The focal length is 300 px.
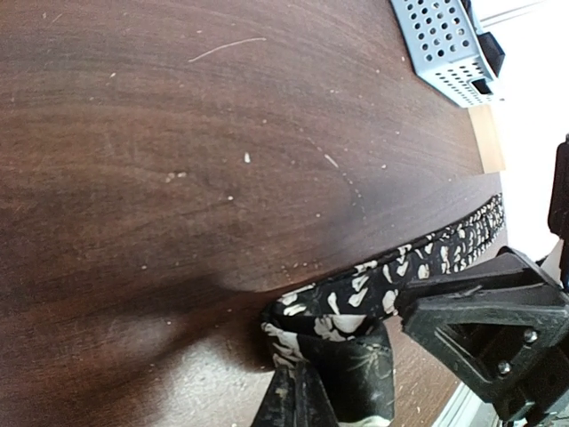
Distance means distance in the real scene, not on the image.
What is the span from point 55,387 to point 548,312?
0.643 ft

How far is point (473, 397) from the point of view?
372 millimetres

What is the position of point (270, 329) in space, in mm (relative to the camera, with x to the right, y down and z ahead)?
(-9, 43, 115)

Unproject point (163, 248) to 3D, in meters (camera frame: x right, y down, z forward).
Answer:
(-0.049, 0.010, 0.106)

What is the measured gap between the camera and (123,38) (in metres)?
0.097

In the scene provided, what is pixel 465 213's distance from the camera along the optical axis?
356 millimetres

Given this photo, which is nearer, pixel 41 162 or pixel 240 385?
pixel 41 162

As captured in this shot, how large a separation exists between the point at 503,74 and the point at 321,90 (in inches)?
30.69

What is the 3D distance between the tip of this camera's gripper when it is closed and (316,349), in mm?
13

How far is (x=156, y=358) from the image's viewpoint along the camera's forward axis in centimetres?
9.9

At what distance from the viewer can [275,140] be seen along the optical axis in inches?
5.85

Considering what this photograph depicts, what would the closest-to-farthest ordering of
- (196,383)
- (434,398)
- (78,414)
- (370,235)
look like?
(78,414), (196,383), (370,235), (434,398)

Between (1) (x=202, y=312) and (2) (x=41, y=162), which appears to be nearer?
(2) (x=41, y=162)

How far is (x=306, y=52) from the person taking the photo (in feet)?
0.566

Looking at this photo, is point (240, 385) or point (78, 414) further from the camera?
point (240, 385)

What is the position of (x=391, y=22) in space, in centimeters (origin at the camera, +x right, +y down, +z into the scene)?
(11.4, -23.0, 28.0)

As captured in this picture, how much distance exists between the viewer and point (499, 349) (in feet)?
0.373

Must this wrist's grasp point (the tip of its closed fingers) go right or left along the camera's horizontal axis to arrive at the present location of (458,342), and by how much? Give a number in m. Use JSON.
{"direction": "right", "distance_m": 0.076}

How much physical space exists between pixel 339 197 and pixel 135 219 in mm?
116

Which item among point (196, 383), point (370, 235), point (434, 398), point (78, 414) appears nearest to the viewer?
point (78, 414)

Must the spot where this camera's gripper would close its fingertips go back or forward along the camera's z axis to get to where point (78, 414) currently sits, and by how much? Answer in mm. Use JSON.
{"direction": "back", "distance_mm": 20}

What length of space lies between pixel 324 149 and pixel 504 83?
2.597 ft

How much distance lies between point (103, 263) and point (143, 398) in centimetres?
5.4

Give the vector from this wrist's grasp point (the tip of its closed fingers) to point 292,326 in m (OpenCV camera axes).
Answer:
(-0.001, -0.013, 0.015)

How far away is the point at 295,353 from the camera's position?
0.099m

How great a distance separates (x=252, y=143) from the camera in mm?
139

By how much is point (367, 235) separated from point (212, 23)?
158mm
